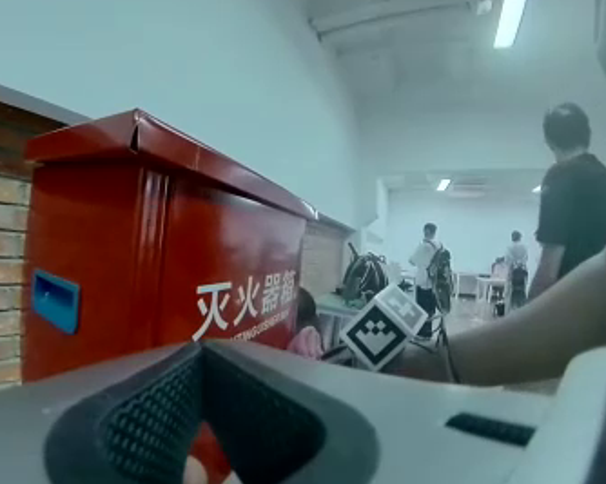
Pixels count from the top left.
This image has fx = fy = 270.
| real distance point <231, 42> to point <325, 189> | 134.5 centimeters |
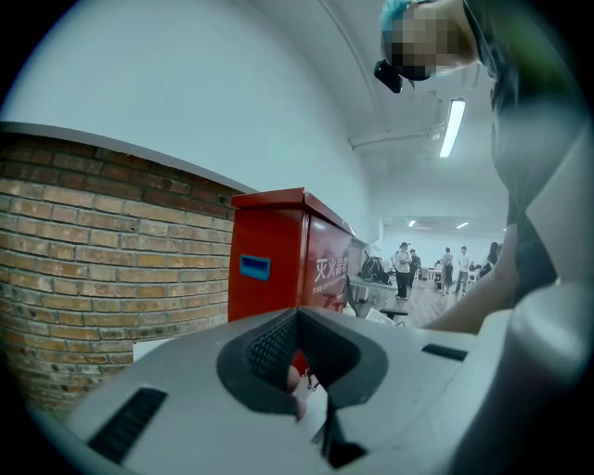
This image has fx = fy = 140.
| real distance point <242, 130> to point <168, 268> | 64.8 centimeters |
